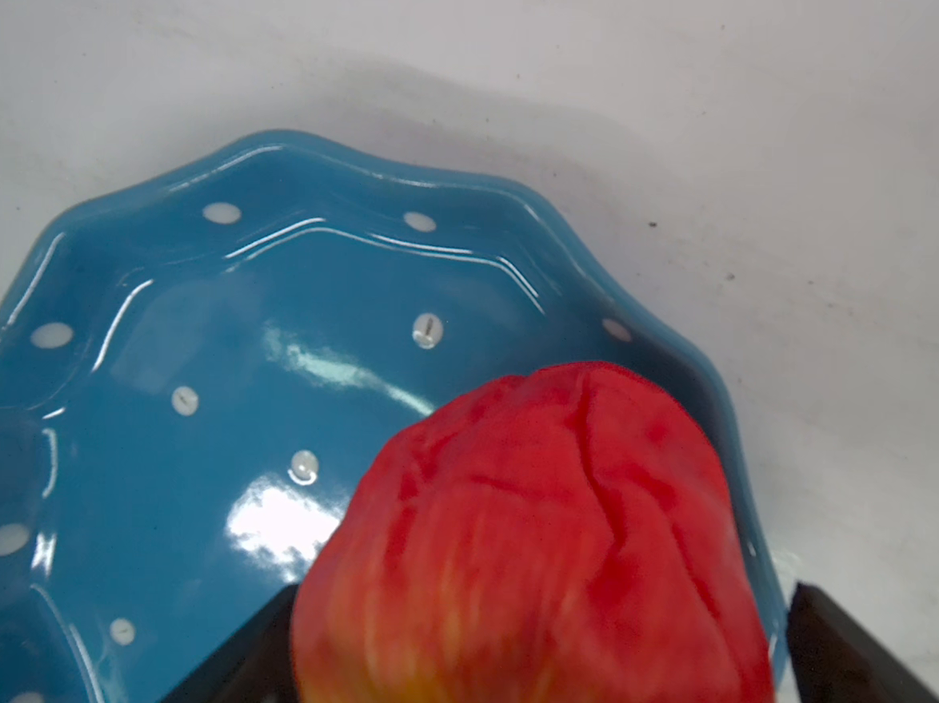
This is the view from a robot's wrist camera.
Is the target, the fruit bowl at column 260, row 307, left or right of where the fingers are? Left.
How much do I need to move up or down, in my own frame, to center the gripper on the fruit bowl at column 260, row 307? 36 millimeters up.
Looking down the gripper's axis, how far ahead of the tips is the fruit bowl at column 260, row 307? 47 millimeters.
